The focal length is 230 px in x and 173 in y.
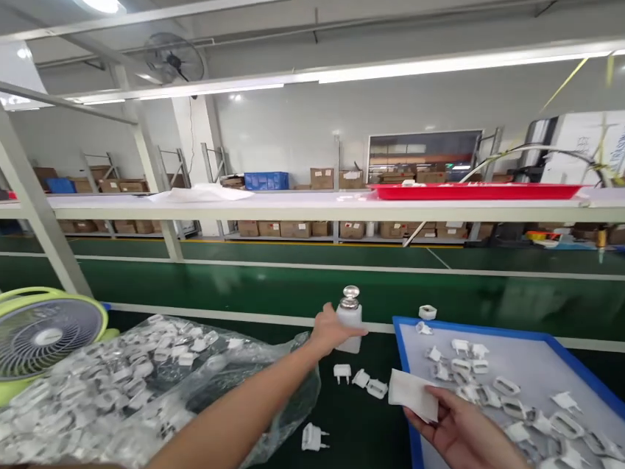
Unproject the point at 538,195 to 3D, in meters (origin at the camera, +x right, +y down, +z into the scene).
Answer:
(0.478, -0.110, 0.489)

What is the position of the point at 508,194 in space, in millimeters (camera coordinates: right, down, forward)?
(427, -115, 505)

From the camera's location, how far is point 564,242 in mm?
1473

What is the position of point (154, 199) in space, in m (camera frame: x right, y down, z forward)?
(-0.443, -0.130, 0.640)

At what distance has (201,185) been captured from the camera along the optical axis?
25.92 inches

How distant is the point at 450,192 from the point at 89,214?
3.218ft

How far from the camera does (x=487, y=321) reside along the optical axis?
1.829m

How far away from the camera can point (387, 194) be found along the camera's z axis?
0.552 meters

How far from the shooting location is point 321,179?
3189 mm

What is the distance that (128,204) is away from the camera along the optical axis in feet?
2.125

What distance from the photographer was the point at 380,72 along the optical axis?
1041mm

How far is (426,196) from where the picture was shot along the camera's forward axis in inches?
21.38

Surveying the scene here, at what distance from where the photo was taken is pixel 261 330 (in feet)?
2.814
